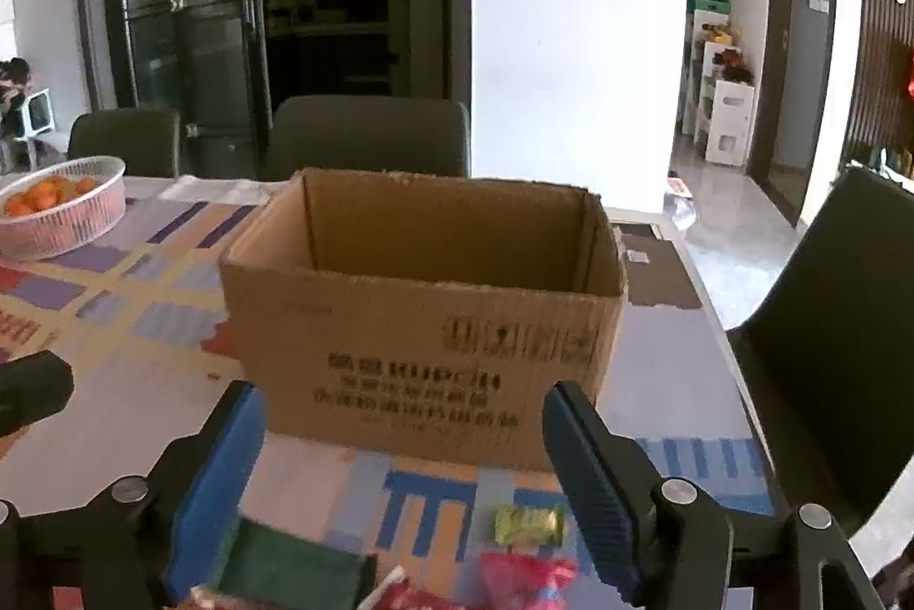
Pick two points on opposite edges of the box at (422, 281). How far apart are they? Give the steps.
Physical size ≈ 20.1 cm
Opposite edges: (406, 455), (433, 177)
Size in pixels = √((433 - 406)² + (455 - 177)²) = 279 px
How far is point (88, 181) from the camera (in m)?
0.685
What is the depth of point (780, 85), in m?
2.573
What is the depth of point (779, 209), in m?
2.433
